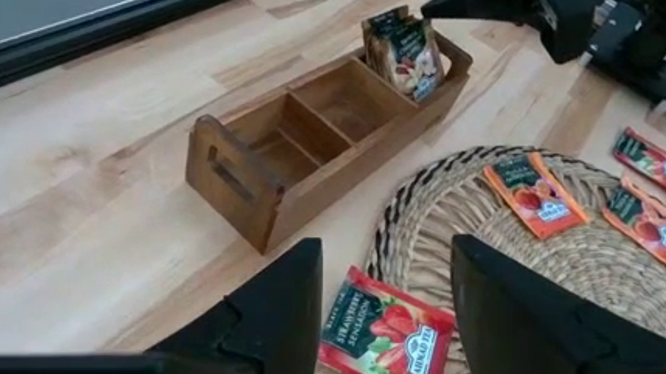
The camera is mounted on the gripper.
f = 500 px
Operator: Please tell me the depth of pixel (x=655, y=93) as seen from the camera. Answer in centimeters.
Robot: 57.9 cm
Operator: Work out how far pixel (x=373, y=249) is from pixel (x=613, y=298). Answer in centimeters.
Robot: 18.8 cm
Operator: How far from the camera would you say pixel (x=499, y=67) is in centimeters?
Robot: 54.4 cm
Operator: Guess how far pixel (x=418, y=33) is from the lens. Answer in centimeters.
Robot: 41.6 cm
